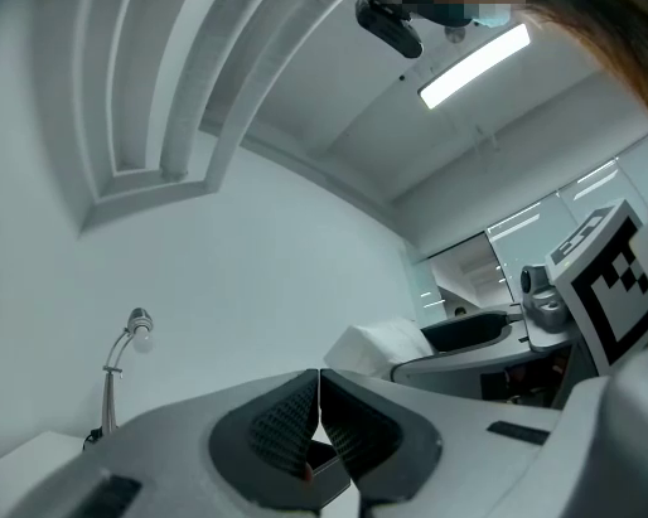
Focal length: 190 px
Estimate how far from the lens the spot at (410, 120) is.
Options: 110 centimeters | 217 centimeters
217 centimeters
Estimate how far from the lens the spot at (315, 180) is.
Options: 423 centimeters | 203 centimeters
203 centimeters
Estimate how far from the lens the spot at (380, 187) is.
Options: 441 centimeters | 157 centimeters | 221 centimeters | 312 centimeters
312 centimeters
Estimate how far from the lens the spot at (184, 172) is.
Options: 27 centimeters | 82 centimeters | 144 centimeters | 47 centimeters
82 centimeters
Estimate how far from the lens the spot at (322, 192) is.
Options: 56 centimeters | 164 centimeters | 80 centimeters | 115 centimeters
164 centimeters
